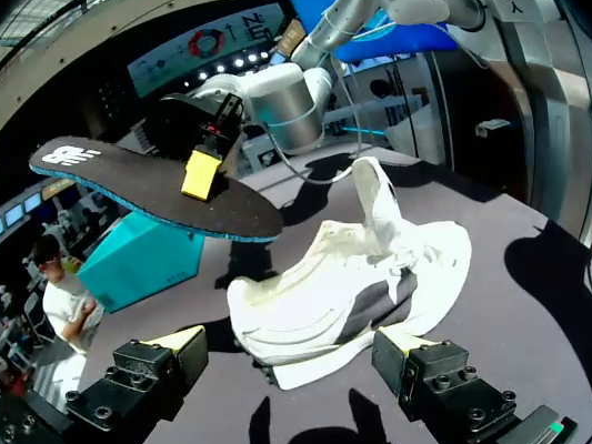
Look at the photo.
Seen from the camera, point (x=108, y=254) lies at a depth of 0.376 metres.
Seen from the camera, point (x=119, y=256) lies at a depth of 0.386 metres.
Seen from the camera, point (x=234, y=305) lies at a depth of 0.183 metres.
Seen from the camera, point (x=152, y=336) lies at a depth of 0.323 metres.
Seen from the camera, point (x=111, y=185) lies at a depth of 0.128 metres.
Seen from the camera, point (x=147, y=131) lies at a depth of 0.223 metres.
